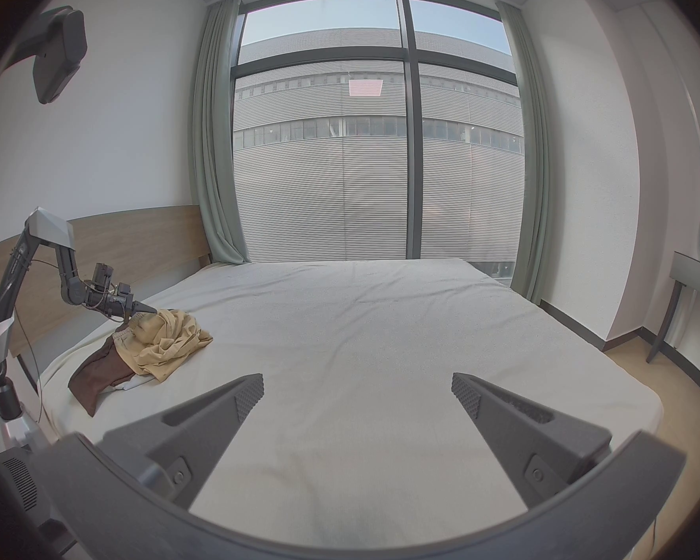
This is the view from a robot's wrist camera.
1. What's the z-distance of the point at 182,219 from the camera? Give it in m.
1.147 meters
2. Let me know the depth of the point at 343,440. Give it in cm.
30.1 centimeters
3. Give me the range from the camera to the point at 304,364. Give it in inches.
19.3 inches
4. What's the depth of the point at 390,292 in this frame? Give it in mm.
906 millimeters
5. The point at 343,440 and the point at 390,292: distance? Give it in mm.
673 millimeters
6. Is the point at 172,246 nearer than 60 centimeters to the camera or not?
no
